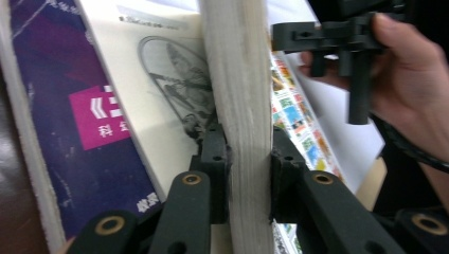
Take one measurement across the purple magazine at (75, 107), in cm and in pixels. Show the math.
Real span ≈ 3.2 cm
Edge pixels: (33, 121), (113, 96)
Span in the image = sqrt((113 - 33)^2 + (121 - 96)^2) = 84 px
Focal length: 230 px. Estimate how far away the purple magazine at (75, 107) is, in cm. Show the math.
Distance from the camera = focal length * real span / span in the image = 230 * 3.2 / 84 = 8.8 cm
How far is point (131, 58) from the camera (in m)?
0.121
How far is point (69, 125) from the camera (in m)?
0.087
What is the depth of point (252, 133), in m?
0.091
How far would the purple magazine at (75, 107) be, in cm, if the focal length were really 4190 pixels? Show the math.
Distance from the camera = focal length * real span / span in the image = 4190 * 3.2 / 84 = 159.6 cm
